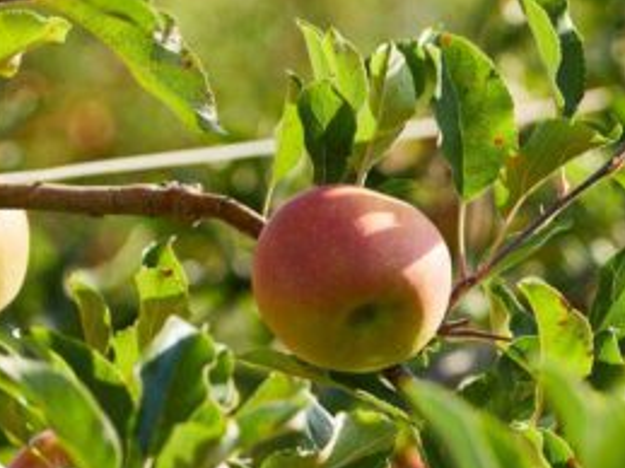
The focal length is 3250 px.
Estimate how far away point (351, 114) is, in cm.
121.9
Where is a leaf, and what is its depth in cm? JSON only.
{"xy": [141, 42], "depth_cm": 126.4}
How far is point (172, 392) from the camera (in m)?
1.07
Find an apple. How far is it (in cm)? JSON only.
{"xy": [351, 278], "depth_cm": 116.6}
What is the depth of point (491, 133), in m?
1.24
